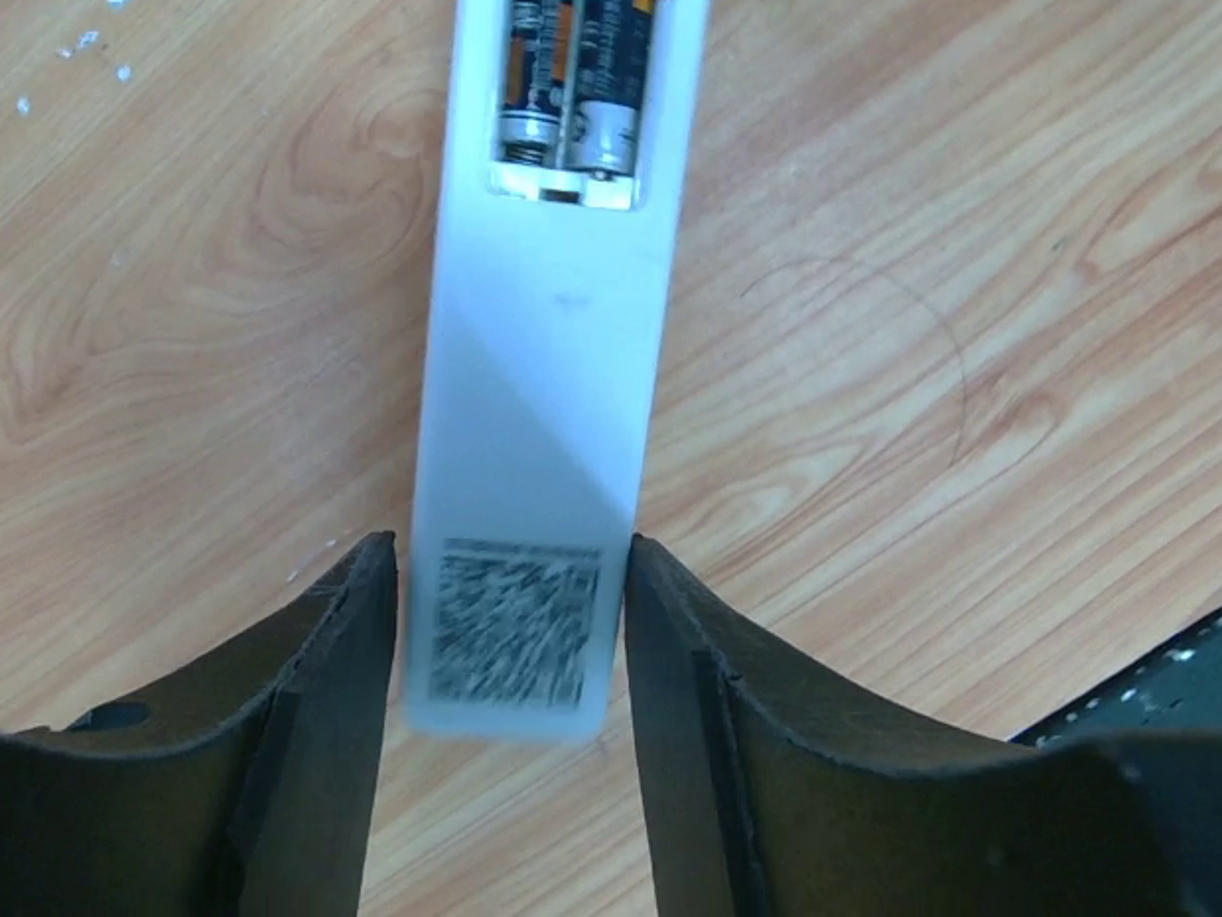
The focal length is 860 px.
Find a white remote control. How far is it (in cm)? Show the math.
Position in the image: (544, 367)
Opposite edges: (428, 340), (656, 360)
Span in pixels = √((656 − 428)² + (360 − 340)²) = 229 px
Physical span ≈ 3.4 cm
Distance from the camera = focal length × physical span / span in pixels = 860 × 3.4 / 229 = 12.8 cm
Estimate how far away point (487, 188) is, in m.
0.119
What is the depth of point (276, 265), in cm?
14.8
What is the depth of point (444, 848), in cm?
17.8
